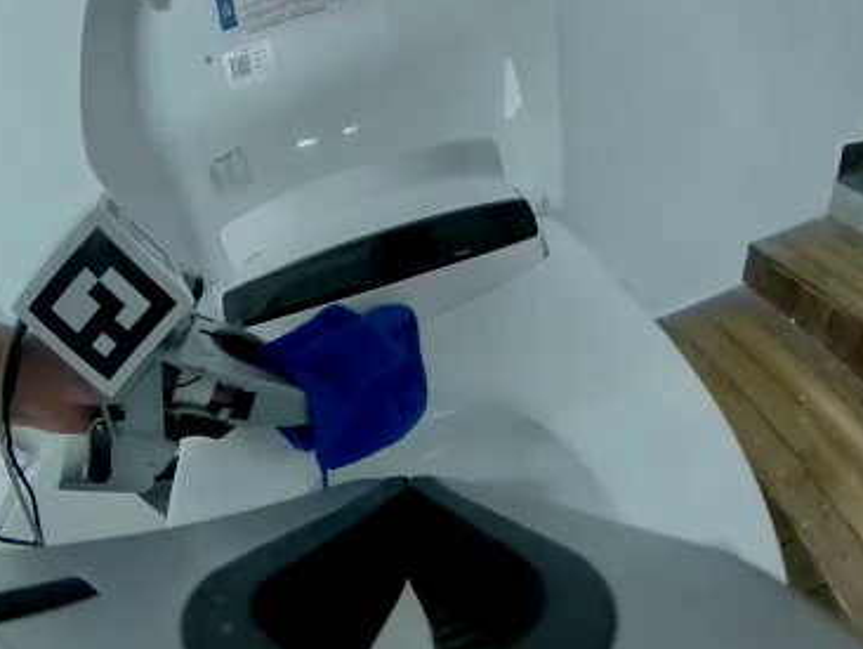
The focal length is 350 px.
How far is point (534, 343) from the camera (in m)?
0.261
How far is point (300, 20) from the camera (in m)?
0.288
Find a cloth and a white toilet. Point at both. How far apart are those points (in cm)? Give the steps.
Cloth: pixel (350, 381), depth ≈ 24.0 cm
White toilet: pixel (633, 376), depth ≈ 21.0 cm
Offset in the image plane ≈ 18.9 cm
Depth offset = 24.0 − 21.0 = 3.0 cm
Total distance = √(offset in the image plane² + depth offset²) = √(18.9² + 3.0²) = 19.1 cm
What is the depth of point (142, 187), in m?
0.303
